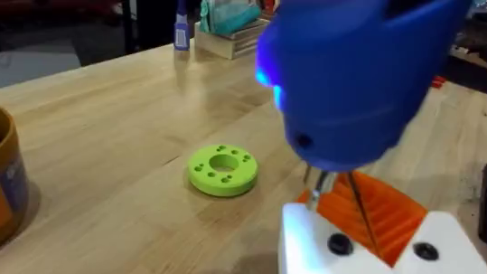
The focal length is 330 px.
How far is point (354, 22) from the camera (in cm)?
6.9
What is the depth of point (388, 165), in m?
0.52
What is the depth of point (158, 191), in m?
0.39
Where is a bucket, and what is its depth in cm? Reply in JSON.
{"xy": [3, 174], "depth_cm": 27.5}
